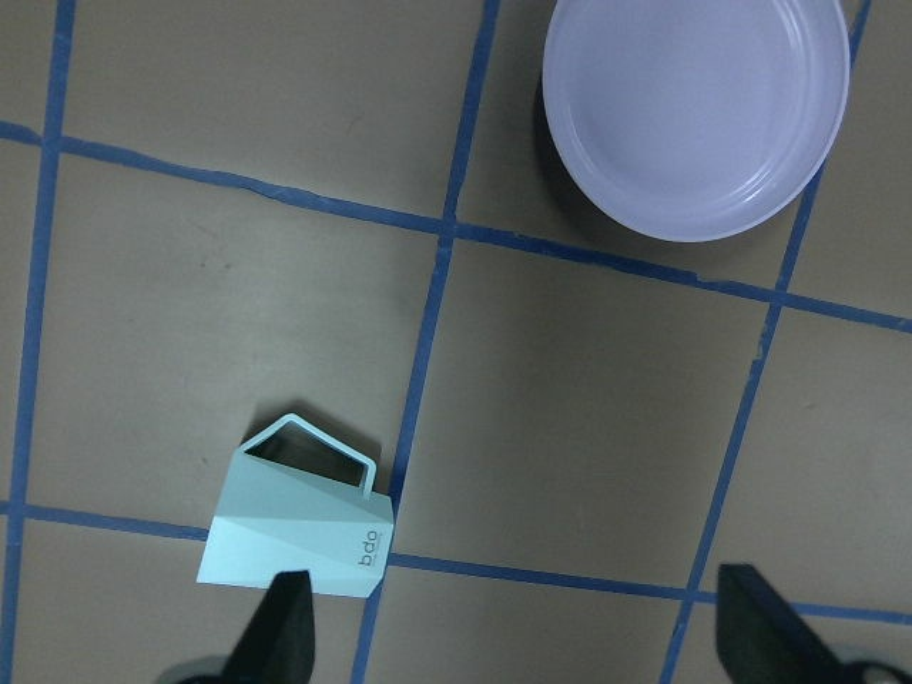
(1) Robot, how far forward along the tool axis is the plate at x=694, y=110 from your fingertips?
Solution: around 29.3 cm
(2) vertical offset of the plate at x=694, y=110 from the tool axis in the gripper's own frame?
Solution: up 17.8 cm
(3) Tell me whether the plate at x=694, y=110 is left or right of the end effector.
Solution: right
